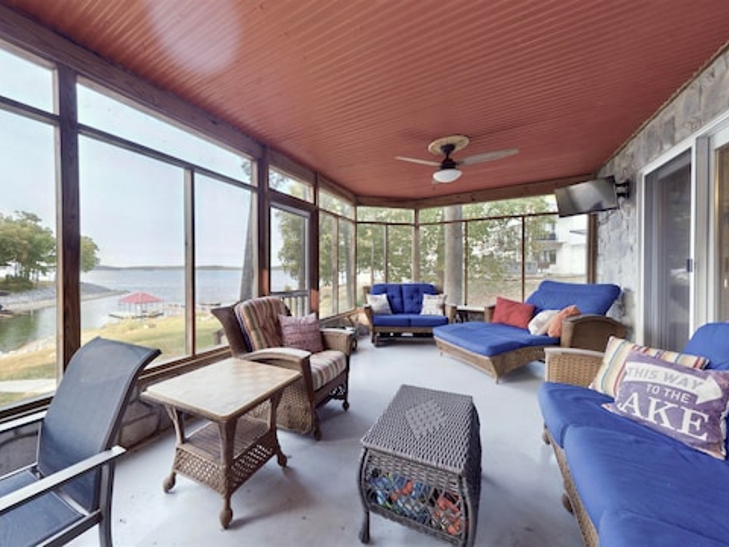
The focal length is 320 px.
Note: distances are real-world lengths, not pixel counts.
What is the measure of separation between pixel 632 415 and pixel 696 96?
2438 millimetres

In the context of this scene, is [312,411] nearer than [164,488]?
No

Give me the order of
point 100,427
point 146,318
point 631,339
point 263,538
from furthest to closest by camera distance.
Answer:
point 631,339 → point 146,318 → point 263,538 → point 100,427

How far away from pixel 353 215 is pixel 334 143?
2223mm

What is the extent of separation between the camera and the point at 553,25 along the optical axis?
192cm

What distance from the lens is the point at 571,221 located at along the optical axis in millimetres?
5253

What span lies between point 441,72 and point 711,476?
2.41 m

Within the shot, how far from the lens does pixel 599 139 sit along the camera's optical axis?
376 cm

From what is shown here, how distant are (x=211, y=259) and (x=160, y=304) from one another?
63 cm

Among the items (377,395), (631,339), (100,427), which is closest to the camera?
(100,427)

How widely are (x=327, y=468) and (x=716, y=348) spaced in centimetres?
204

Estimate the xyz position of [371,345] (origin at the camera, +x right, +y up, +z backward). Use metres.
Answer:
(0.04, -1.09, -4.86)

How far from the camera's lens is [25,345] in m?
1.56

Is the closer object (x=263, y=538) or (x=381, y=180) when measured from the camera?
(x=263, y=538)

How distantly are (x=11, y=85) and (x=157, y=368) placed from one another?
6.13 feet

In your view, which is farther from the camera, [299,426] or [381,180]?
[381,180]

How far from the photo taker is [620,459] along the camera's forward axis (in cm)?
134

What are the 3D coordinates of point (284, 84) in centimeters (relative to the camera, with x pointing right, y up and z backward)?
(-60, 138, -228)

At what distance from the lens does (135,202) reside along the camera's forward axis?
2.14 m

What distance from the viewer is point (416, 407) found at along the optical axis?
1.72m

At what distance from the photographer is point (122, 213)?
6.71 feet

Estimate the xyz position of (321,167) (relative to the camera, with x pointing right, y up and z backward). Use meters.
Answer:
(-0.63, 1.42, -4.26)

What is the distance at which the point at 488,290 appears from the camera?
5862mm
